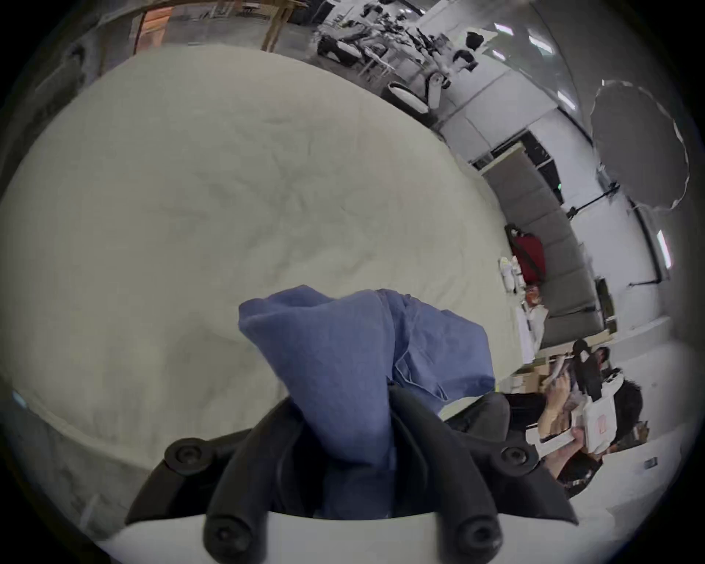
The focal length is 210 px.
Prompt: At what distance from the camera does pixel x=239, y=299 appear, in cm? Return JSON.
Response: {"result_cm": 18.7}

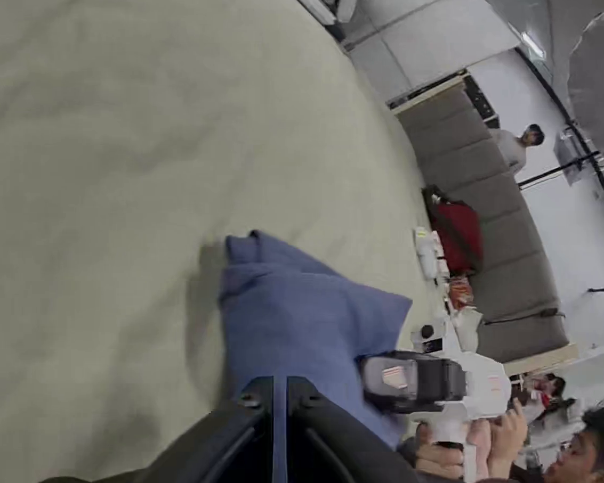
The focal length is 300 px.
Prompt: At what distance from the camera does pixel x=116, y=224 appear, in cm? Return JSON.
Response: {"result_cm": 13.4}

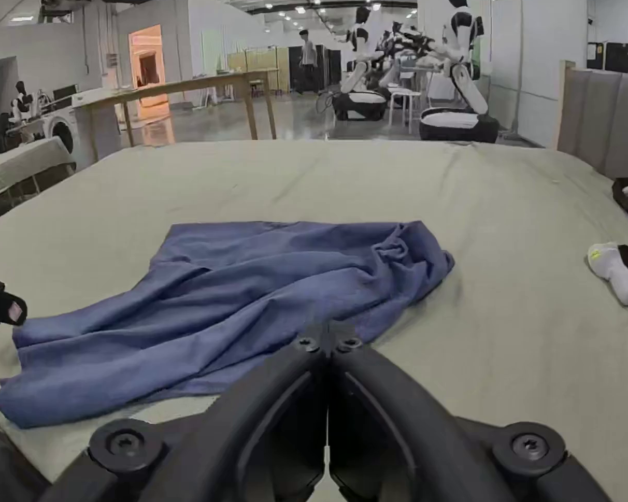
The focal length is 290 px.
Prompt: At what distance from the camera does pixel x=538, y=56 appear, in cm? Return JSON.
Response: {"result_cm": 184.0}

